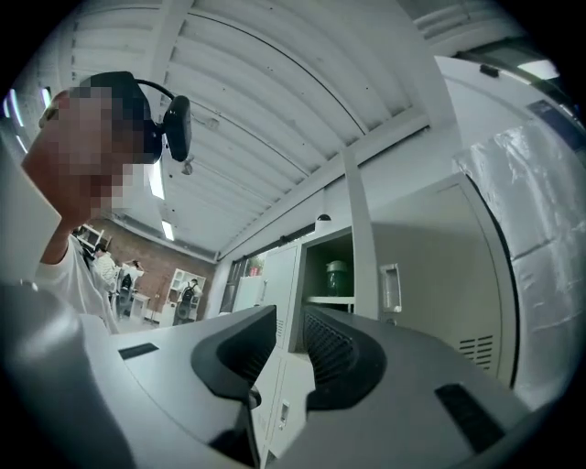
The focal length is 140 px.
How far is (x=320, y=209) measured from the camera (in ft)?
4.359

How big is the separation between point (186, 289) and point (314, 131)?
453.0 centimetres

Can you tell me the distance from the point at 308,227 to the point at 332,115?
1304 mm

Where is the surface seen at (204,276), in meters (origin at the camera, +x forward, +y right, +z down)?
(4.123, -2.867, 1.288)

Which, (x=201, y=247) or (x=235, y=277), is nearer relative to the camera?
(x=235, y=277)

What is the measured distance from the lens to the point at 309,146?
1190mm

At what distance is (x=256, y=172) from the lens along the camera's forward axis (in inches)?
60.98

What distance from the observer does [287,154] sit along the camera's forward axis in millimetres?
1297

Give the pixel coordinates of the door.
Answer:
(431, 274)

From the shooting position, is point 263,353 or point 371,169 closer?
point 263,353

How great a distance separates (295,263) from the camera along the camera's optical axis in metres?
0.581

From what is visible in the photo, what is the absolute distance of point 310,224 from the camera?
1.840 meters

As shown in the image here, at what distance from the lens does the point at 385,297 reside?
0.264 meters

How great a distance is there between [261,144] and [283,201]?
767 mm

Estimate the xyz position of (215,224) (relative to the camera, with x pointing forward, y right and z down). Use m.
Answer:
(2.784, -1.618, -0.277)

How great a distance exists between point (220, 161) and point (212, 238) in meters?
2.572

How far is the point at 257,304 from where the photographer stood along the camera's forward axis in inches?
27.34

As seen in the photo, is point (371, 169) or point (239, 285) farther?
point (239, 285)
